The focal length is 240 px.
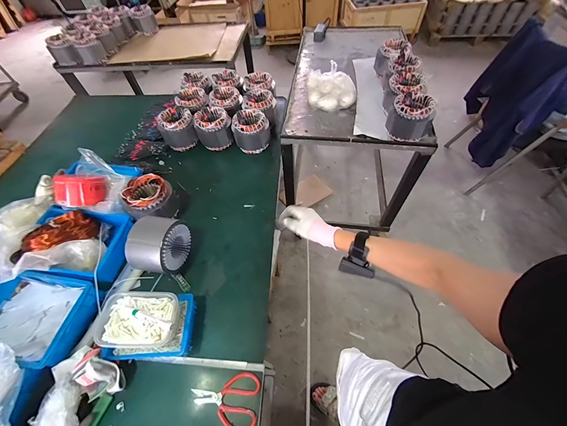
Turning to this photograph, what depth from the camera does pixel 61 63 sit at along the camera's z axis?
1341 mm

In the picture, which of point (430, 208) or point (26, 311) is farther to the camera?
point (430, 208)

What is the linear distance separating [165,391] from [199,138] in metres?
0.86

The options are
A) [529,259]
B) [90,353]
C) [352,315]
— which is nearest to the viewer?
[90,353]

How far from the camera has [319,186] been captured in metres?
1.76

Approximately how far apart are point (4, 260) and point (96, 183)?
294mm

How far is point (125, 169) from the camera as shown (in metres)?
0.87

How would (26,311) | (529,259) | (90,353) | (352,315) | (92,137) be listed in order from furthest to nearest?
(529,259) → (352,315) → (92,137) → (26,311) → (90,353)

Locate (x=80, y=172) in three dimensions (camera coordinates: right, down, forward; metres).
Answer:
(-0.704, -0.142, 0.840)

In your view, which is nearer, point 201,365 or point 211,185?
point 201,365

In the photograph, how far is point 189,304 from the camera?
63.0 cm

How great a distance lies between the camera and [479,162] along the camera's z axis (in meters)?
1.66

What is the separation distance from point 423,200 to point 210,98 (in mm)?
1452

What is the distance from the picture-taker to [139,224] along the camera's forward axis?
65.0 cm

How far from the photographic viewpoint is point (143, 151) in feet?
3.31

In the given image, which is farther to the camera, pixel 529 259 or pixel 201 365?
pixel 529 259

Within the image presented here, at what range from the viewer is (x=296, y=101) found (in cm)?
107.0

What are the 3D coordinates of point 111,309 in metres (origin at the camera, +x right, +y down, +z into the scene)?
(-0.414, 0.233, 0.584)

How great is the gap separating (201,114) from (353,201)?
3.778 feet

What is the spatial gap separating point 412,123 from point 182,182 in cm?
91.0

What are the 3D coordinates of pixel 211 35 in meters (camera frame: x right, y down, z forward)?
(-0.441, -1.088, 1.488)

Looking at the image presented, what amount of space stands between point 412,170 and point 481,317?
2.605 ft

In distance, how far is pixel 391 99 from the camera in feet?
2.98
